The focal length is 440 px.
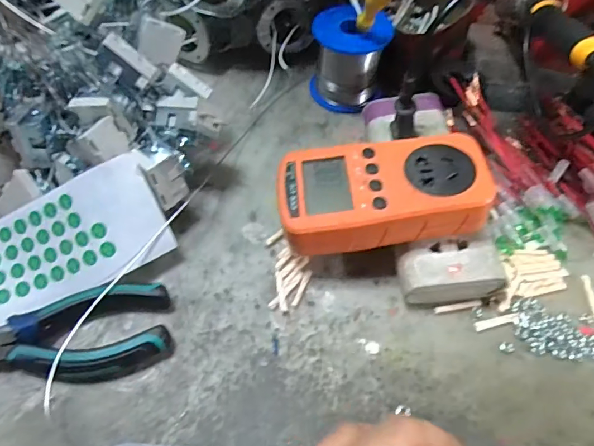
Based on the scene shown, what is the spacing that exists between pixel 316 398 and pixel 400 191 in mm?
131

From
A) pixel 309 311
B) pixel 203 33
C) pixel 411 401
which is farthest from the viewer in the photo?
pixel 203 33

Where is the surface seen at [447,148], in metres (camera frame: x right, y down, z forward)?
(0.095, -0.047, 0.284)

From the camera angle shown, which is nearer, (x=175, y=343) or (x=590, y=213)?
(x=175, y=343)

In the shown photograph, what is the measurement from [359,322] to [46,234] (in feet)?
0.70

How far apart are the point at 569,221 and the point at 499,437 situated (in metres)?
0.17

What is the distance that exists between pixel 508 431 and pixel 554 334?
0.07 meters

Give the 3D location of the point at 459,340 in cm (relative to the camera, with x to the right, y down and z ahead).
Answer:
(10.1, 7.3, 27.8)

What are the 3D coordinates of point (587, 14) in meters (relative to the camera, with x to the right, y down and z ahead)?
(0.248, -0.178, 0.386)

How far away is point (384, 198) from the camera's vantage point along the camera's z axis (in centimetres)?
26.5

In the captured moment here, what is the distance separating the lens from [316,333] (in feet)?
0.92

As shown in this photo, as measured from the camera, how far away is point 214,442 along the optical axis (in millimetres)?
242

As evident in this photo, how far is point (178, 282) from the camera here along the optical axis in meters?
0.30

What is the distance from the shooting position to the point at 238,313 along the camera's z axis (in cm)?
28.6

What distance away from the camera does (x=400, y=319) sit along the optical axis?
286mm

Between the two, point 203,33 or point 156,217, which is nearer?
point 156,217

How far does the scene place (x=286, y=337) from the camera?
0.911ft

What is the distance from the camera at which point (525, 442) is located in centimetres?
24.7

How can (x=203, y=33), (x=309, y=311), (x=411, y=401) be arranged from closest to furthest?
(x=411, y=401) → (x=309, y=311) → (x=203, y=33)

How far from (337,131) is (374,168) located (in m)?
0.12

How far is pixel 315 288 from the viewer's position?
29.6 cm

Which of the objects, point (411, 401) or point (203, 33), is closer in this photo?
point (411, 401)
